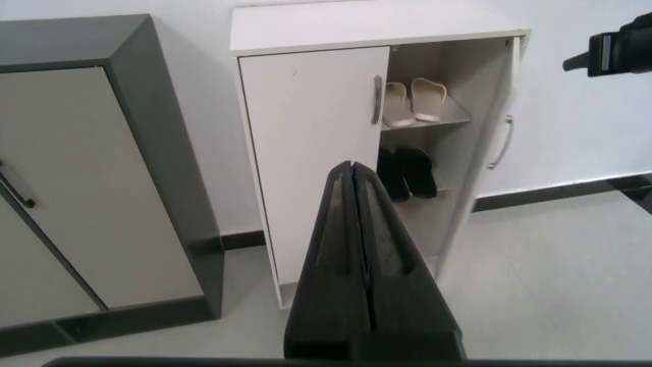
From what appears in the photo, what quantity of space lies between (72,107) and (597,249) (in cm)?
169.2

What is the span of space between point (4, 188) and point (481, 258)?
4.479 ft

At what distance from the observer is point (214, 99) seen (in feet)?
2.920

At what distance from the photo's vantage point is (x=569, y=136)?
50.25 inches

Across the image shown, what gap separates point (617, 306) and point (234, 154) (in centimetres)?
137.5

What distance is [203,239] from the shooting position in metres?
0.975

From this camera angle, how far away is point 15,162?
23.60 inches

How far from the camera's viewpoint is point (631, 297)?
115.1cm

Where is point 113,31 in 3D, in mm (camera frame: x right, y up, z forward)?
(-413, 305, 638)

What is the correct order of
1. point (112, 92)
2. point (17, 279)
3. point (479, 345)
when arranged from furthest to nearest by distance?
1. point (479, 345)
2. point (17, 279)
3. point (112, 92)

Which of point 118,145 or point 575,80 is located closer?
point 118,145

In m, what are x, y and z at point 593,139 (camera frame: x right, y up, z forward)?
(1.065, 0.196, 1.314)

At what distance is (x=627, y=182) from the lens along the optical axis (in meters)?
1.523

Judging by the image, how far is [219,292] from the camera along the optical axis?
3.584 feet

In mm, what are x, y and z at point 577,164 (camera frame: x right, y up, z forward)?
(1065, 100, 1400)

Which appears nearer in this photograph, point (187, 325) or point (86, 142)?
point (86, 142)

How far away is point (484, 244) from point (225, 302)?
0.975 meters

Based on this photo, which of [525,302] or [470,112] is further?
[525,302]

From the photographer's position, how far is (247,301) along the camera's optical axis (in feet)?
3.625

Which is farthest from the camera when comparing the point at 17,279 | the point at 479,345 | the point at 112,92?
the point at 479,345

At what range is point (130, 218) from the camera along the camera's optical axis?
0.727m

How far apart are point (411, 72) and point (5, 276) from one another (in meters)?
1.147

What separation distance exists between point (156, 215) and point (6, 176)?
26.4cm
